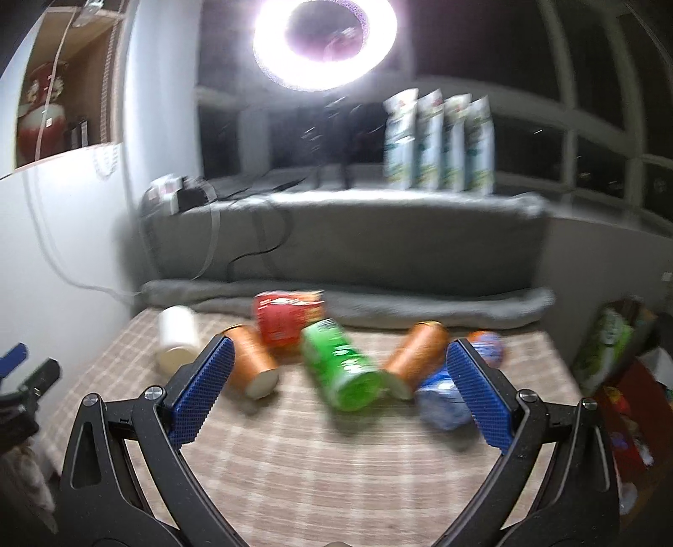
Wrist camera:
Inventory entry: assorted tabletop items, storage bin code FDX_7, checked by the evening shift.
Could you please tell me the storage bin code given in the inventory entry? The storage bin code is FDX_7.
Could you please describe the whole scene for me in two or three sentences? A gripper with two black fingers and blue textured pads reaches towards a table covered with a checked cloth. Several colourful items lie on it, including a white cylinder, two brown cylinders, a red package, a green cylinder and a blue item. Behind them are a grey padded ledge, a bright ring light, four upright packets and dark windows.
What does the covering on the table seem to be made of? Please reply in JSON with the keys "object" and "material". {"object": "table covering", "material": "fabric"}
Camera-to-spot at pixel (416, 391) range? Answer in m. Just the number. 0.254
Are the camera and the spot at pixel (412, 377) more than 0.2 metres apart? Yep
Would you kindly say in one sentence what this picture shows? The picture shows a gripper in front of a group of colourful items lying on a cloth-covered table, with a glowing ring light and dark windows behind.
